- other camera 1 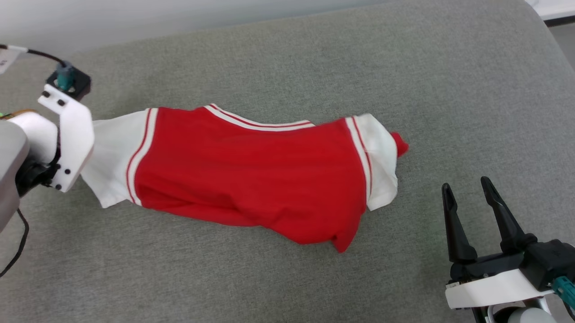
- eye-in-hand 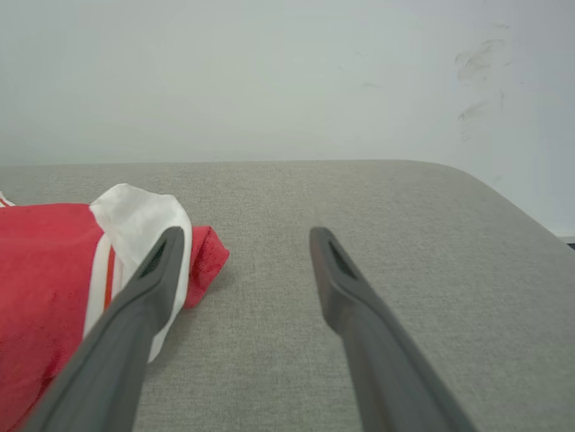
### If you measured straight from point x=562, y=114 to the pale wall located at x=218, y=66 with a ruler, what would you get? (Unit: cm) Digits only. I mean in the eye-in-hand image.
66.1

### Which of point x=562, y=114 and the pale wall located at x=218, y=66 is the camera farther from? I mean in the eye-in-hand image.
point x=562, y=114

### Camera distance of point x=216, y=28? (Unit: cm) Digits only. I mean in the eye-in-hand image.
48.8

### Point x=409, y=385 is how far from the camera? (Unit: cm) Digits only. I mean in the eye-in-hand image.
6.5

